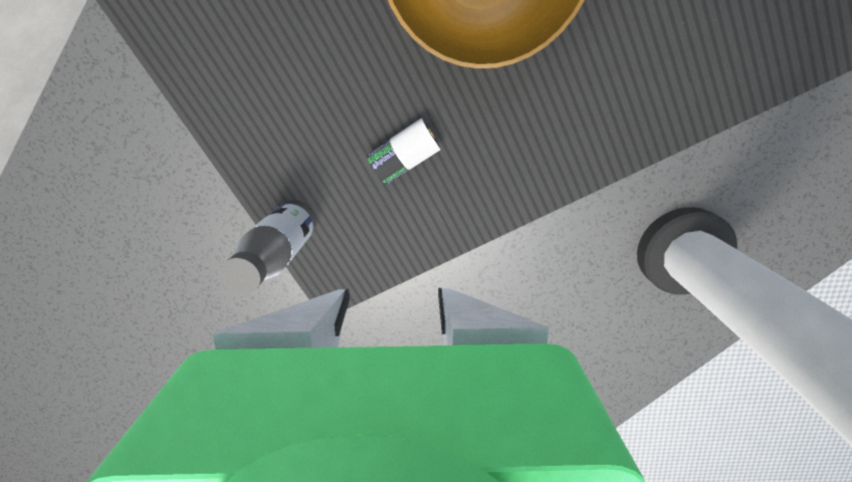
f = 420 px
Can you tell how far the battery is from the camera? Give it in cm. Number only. 37.8
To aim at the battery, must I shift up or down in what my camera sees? up
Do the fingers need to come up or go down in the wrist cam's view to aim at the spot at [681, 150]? up
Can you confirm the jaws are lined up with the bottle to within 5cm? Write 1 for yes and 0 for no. 0
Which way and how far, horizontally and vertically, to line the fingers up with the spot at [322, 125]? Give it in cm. left 8.1, up 3.4
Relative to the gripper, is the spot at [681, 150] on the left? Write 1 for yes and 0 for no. 0
